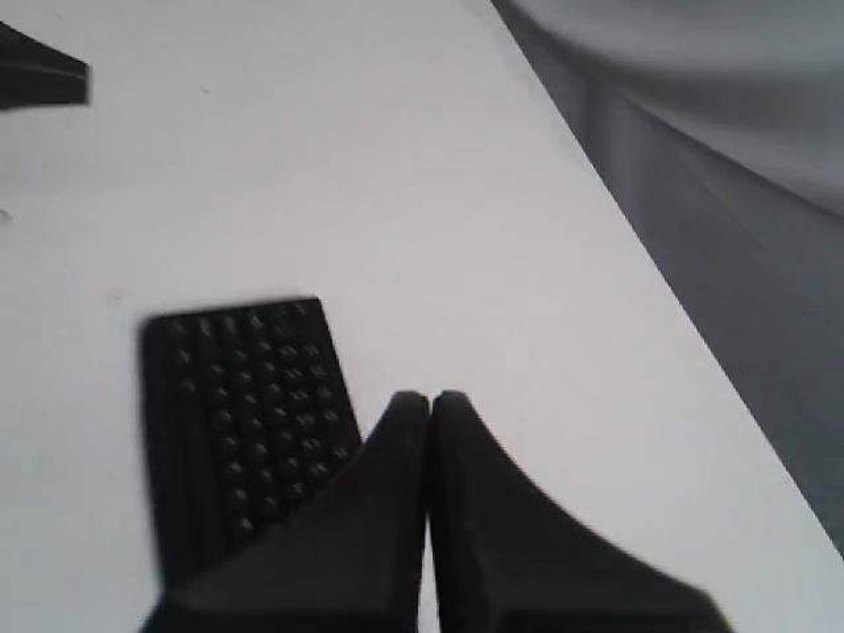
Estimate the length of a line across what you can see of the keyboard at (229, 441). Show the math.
Physical size ~ 14.6 cm
Edge pixels: (148, 452), (356, 426)
Apparent size = sqrt((356 - 148)**2 + (452 - 426)**2) = 210 px
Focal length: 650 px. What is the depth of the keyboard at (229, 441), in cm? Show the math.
Depth = focal length * physical size / apparent size = 650 * 14.6 / 210 = 45.2 cm
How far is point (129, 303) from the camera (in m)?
0.53
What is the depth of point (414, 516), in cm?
7.5
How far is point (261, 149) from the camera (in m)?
0.67
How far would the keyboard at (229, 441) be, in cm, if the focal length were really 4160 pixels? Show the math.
Depth = focal length * physical size / apparent size = 4160 * 14.6 / 210 = 289.2 cm
